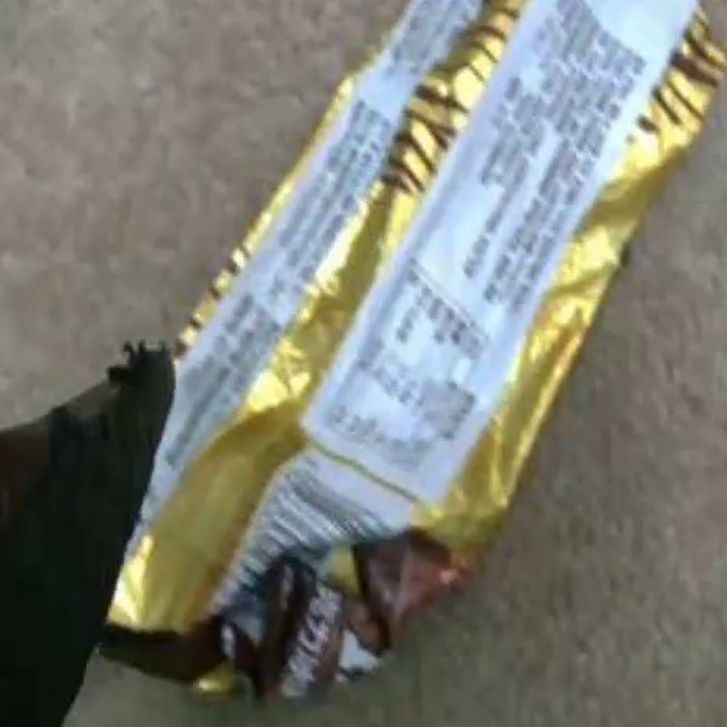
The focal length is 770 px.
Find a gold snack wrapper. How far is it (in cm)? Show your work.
Location: (380, 347)
Endpoints: (277, 193), (578, 346)
Size in the image = sqrt((578 - 277)^2 + (346 - 193)^2) = 338 px
Real size: about 7.3 cm
Depth = focal length * real size / size in the image = 770 * 7.3 / 338 = 16.6 cm
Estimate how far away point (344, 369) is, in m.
0.166
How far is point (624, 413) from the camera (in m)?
0.169
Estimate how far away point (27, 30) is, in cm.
18.0
